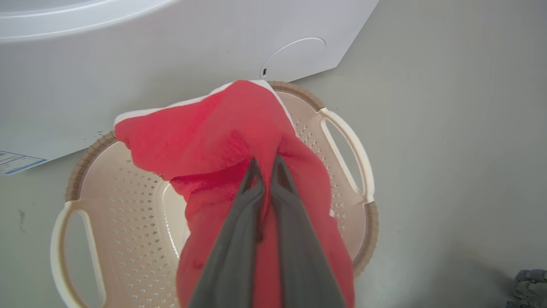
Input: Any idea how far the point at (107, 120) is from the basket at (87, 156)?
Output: They're about 3.6 inches apart.
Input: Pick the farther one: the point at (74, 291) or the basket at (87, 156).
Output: The basket at (87, 156), it's more distant.
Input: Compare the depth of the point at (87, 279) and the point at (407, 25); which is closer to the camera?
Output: The point at (87, 279), it seems.
